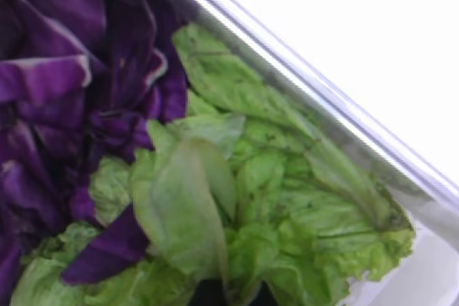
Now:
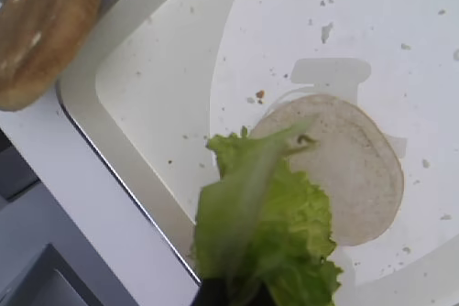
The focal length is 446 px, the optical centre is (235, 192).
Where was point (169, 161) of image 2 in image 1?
out of view
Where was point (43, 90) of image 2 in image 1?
out of view
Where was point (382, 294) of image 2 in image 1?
out of view
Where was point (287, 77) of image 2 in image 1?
out of view
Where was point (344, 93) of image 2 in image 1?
out of view
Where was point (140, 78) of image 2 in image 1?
out of view
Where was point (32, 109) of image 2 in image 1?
out of view
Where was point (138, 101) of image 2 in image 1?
out of view
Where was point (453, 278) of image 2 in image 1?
out of view
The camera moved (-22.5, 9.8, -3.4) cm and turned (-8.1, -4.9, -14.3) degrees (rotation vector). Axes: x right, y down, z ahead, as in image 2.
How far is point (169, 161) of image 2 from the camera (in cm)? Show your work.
Same point in image 1: out of view, so can't triangulate
Depth: about 27.1 cm
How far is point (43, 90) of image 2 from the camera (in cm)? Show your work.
Same point in image 1: out of view, so can't triangulate
Depth: about 21.1 cm
